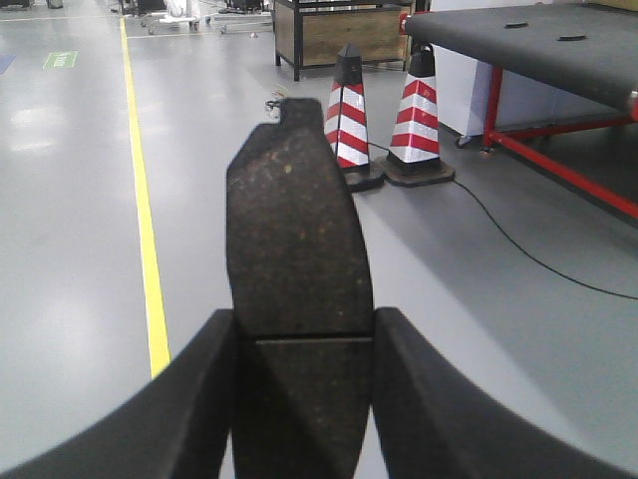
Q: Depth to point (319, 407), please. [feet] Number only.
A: 0.6
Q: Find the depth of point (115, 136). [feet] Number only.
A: 10.1
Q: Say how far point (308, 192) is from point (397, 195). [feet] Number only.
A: 7.4
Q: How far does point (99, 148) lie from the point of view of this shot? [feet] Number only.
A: 9.5
